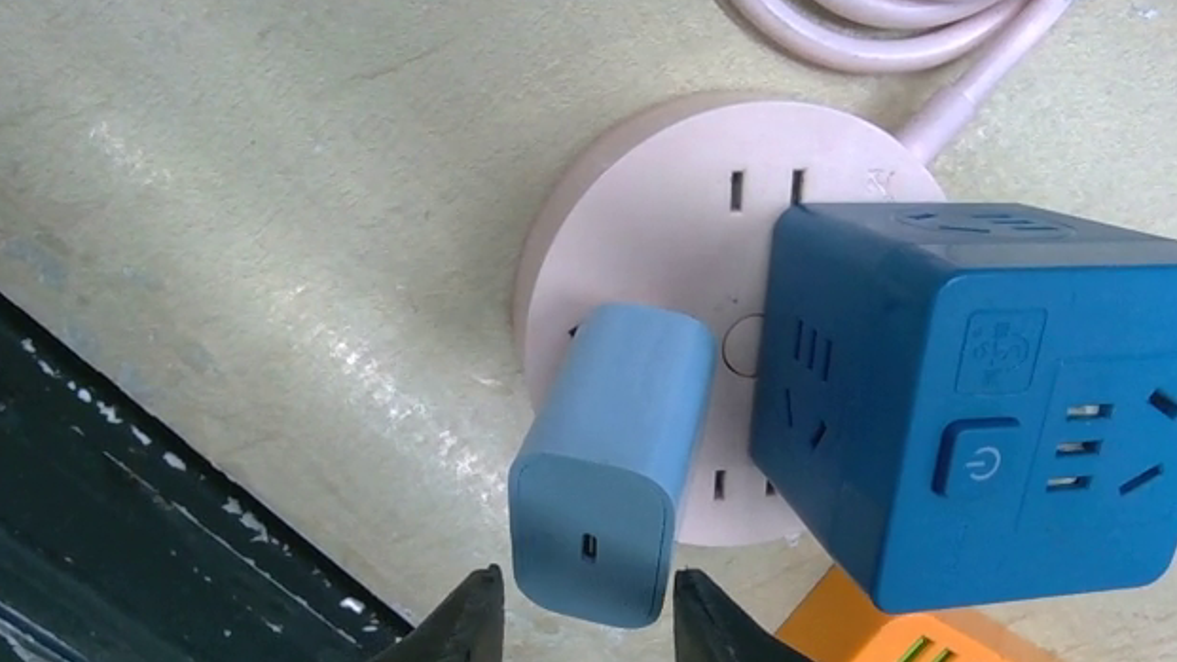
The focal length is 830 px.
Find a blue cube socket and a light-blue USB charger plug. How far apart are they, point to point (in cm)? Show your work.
Blue cube socket: pixel (1007, 342), depth ≈ 12.1 cm
Light-blue USB charger plug: pixel (599, 469), depth ≈ 12.6 cm
Difference in the image plane ≈ 6.3 cm
Depth difference = 12.6 − 12.1 = 0.5 cm
Distance = √(difference in the image plane² + depth difference²) = √(6.3² + 0.5²) = 6.3 cm
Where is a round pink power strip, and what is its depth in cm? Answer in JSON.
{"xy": [671, 196], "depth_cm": 16.3}
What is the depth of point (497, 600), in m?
0.137
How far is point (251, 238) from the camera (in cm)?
18.0
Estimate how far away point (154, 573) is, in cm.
20.6
